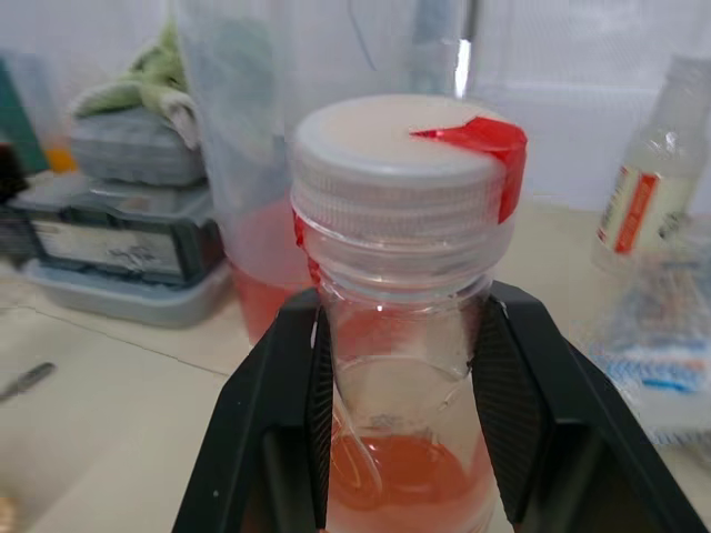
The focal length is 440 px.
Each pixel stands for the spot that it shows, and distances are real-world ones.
Prompt: What's the spatial distance between point <232, 182> and point <208, 434>? Roughly is fine.
Response: About 227 millimetres.

Prompt: Along the optical axis, what's the offset from point <208, 434> to point <232, 182>? Roughly is fine.
Response: About 207 millimetres.

Prompt: What distance is point <708, 68> from the camera at? Roughly is fine.
Response: About 321 millimetres.

Prompt: Give the depth of point <233, 78> relative to the camera. Roughly is fine.
Response: About 225 millimetres.

